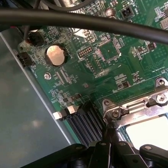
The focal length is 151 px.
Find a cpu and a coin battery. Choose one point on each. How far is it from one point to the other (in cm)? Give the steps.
Cpu: pixel (151, 133), depth ≈ 14.6 cm
Coin battery: pixel (56, 54), depth ≈ 14.7 cm
Difference in the image plane ≈ 12.1 cm
Depth difference = 14.7 - 14.6 = 0.1 cm
Straight-line distance = √(difference in the image plane² + depth difference²) = √(12.1² + 0.1²) = 12.1 cm
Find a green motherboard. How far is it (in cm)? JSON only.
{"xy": [101, 65], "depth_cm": 14.4}
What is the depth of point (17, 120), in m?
0.14
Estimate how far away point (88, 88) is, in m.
0.16
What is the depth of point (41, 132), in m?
0.15
